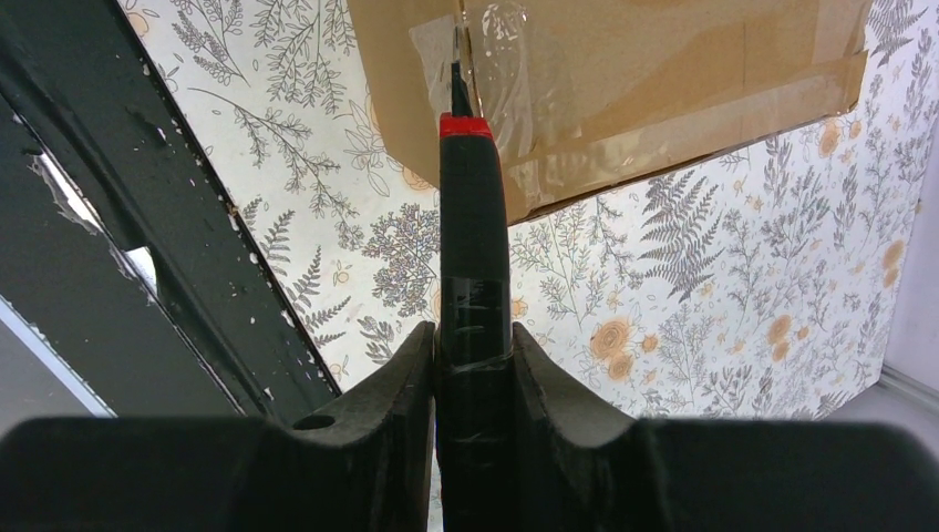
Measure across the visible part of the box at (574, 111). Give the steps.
Actual span ~ 24.1 cm
Endpoints: (374, 111), (847, 111)
Apparent span = 847 - 374 = 473 px
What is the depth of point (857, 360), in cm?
69.7
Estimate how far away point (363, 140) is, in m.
0.299
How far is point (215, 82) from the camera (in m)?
0.256
